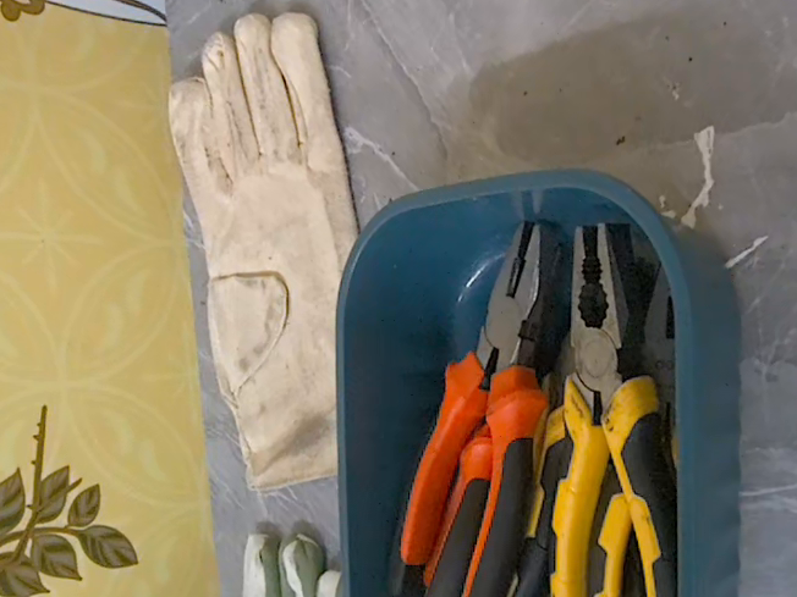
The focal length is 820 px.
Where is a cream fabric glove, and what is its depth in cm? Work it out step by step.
Pixel: (254, 132)
Endpoints: (236, 22), (318, 477)
Span in the image = sqrt((318 - 236)^2 + (477 - 22)^2) = 462 px
Real span: about 24.0 cm
Distance from the camera = focal length * real span / span in the image = 820 * 24.0 / 462 = 42.6 cm
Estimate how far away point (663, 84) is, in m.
0.31
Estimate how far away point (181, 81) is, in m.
0.52
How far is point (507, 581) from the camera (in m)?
0.32
